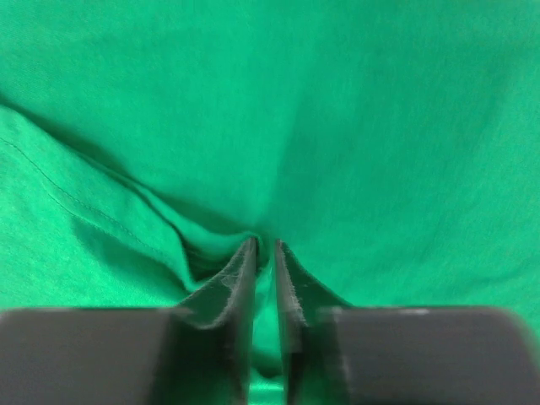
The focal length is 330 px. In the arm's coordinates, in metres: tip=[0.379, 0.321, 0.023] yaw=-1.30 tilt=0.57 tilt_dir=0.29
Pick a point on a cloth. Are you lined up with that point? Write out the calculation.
Cloth: pixel (363, 132)
Going straight down, the gripper lands at: (264, 243)
Offset right in the picture: about 0.042 m
Offset up in the picture: about 0.051 m
Picture right, in the arm's axes = (cos(yaw), sin(yaw)) = (cos(-1.30), sin(-1.30)) = (0.267, -0.964)
Picture up, in the arm's axes = (-sin(yaw), cos(yaw)) = (0.964, 0.267)
Move = offset right * picture right + offset up * picture up = 0.042 * (0.267, -0.964) + 0.051 * (0.964, 0.267) = (0.060, -0.027) m
Target = tip + move = (0.379, 0.321) + (0.060, -0.027) = (0.439, 0.294) m
Length of the move = sqrt(0.060^2 + (-0.027)^2) = 0.066 m
Lined up (within 0.02 m)? 0.066 >= 0.02, so no
